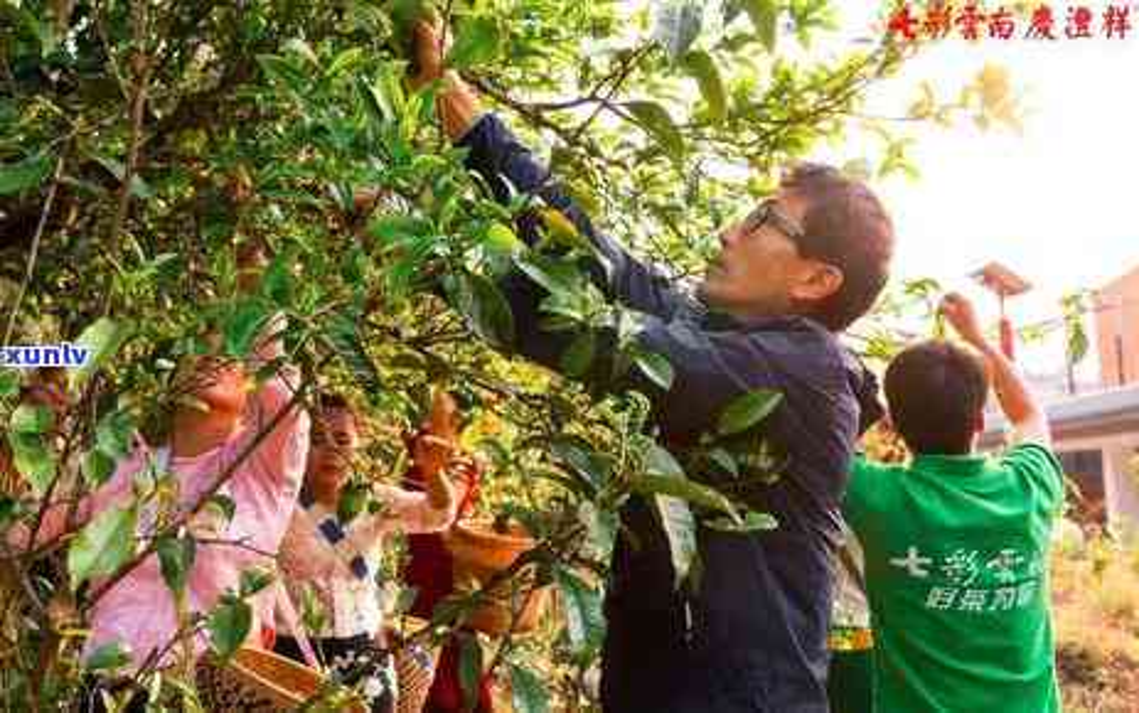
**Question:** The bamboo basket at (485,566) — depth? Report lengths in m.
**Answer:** 3.62 m

